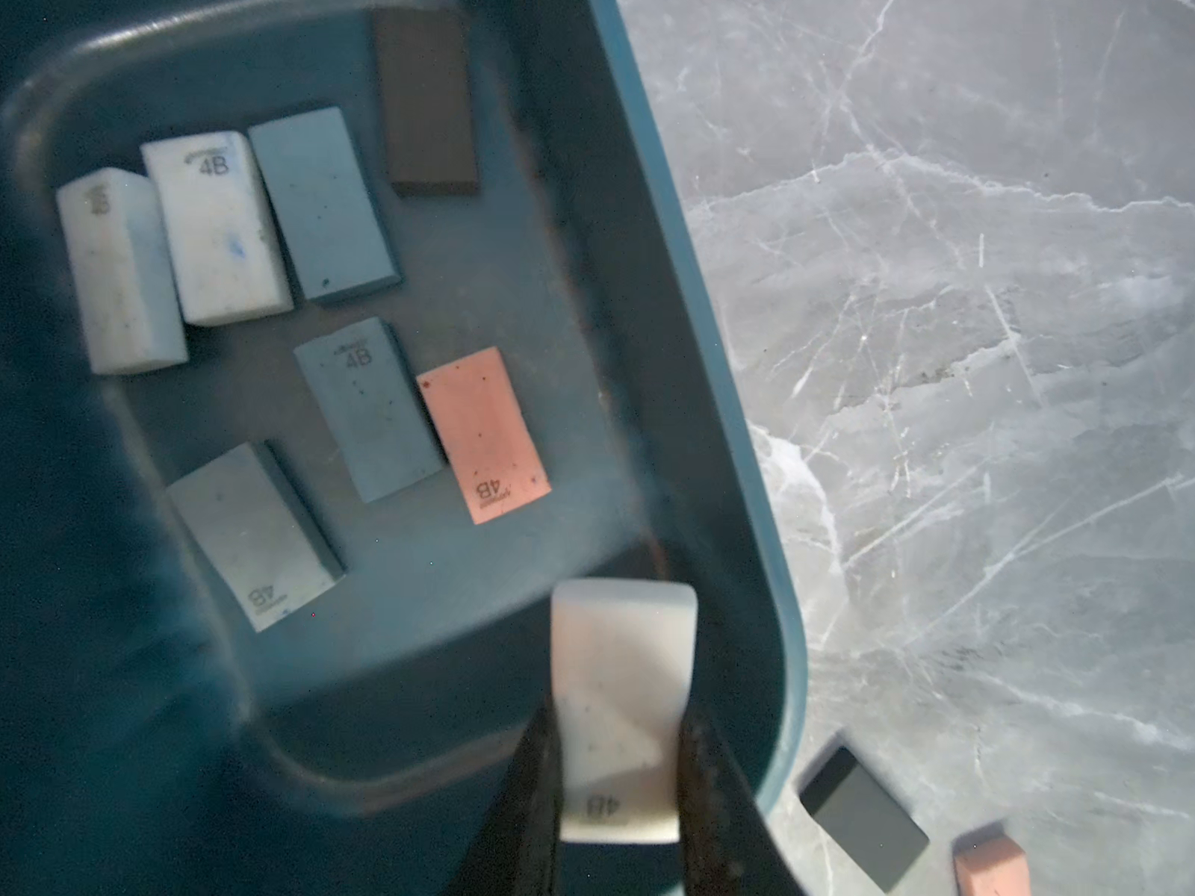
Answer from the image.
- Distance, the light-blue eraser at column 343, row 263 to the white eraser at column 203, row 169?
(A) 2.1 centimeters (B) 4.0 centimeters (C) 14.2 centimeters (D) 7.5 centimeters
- (B)
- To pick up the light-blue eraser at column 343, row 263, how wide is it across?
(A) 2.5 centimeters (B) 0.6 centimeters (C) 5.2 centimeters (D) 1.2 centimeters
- (A)
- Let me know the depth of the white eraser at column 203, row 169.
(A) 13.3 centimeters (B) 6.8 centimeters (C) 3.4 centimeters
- (A)
